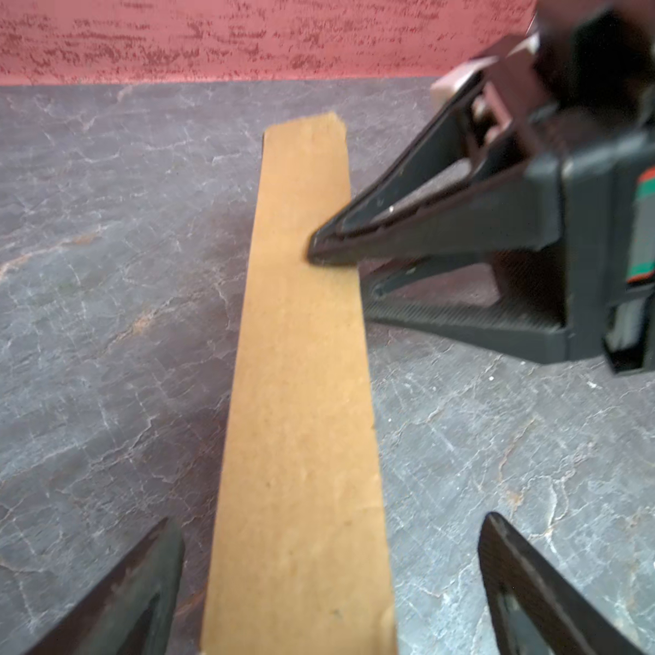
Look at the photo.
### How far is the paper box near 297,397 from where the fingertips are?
1.4 inches

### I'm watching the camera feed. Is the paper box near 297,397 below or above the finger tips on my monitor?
above

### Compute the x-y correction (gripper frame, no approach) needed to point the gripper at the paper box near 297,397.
0.3 inches left, 0.8 inches up

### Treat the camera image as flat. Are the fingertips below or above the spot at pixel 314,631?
above

